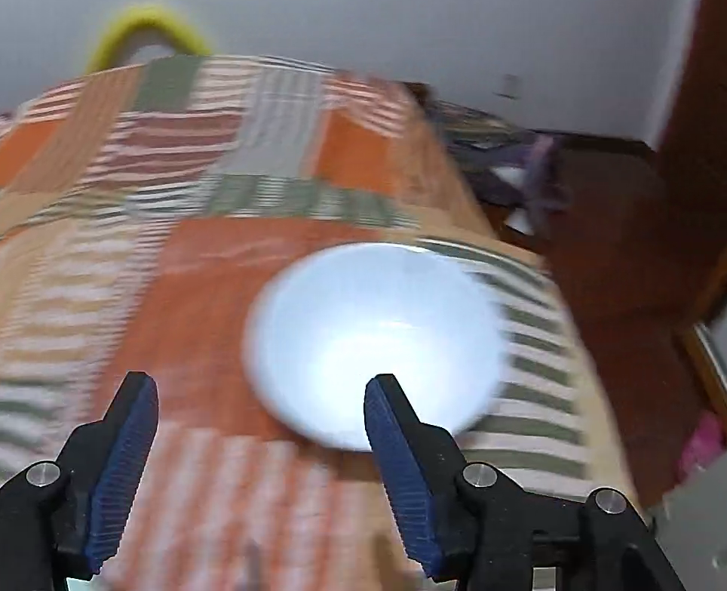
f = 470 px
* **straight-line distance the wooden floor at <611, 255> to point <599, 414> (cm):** 128
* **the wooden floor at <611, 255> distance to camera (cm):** 141
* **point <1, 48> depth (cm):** 103
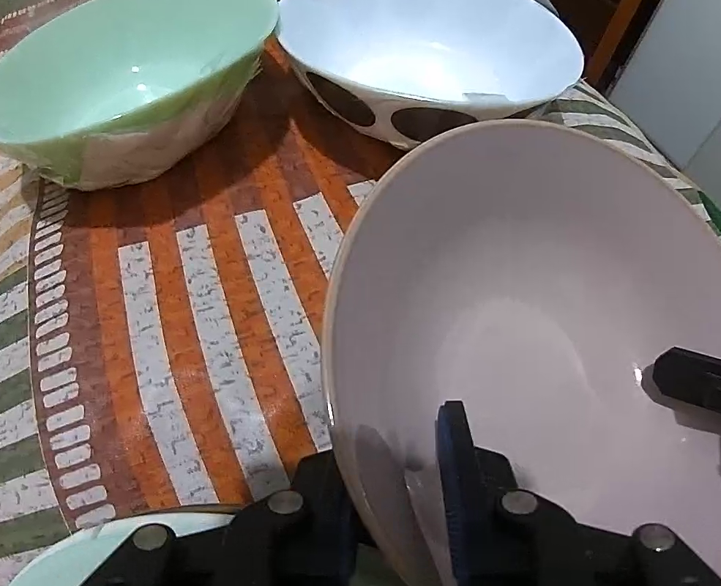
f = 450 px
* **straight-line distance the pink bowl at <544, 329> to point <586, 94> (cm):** 19
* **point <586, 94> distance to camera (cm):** 25
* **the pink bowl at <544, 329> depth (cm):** 15
